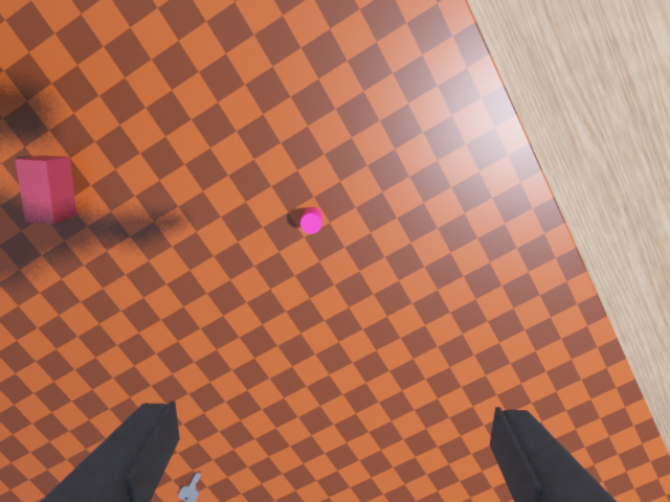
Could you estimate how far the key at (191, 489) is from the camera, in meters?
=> 0.478 m
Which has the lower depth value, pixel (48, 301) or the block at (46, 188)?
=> the block at (46, 188)
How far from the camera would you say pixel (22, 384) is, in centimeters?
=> 44.2 cm
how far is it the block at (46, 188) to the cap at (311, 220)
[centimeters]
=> 21.1 cm
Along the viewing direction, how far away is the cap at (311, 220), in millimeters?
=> 365 mm
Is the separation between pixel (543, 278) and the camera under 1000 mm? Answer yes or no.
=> yes
